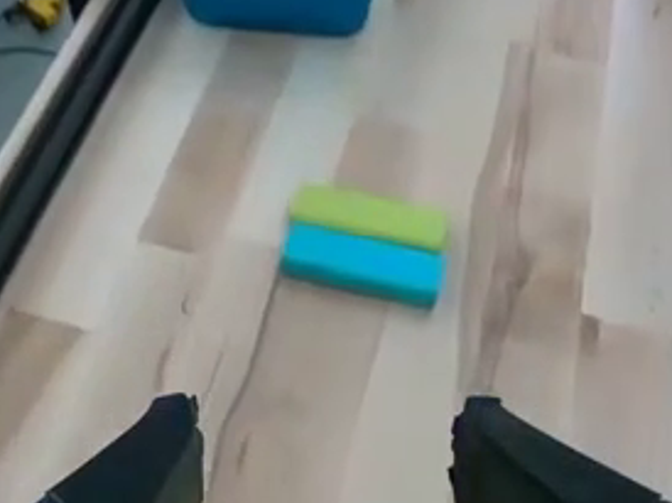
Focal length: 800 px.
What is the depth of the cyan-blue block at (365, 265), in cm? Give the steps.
Real span: about 7.4 cm
Edges: (286, 247), (439, 282)
Apparent span = sqrt((439 - 286)^2 + (282 - 247)^2) = 157 px
Distance = focal length * real span / apparent span = 800 * 7.4 / 157 = 37.7 cm
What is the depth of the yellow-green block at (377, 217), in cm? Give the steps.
Real span: about 7.6 cm
Edges: (295, 198), (445, 234)
Apparent span = sqrt((445 - 295)^2 + (234 - 198)^2) = 154 px
Distance = focal length * real span / apparent span = 800 * 7.6 / 154 = 39.5 cm
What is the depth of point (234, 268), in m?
0.40
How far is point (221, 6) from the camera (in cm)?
46.7
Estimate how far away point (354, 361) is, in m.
0.37
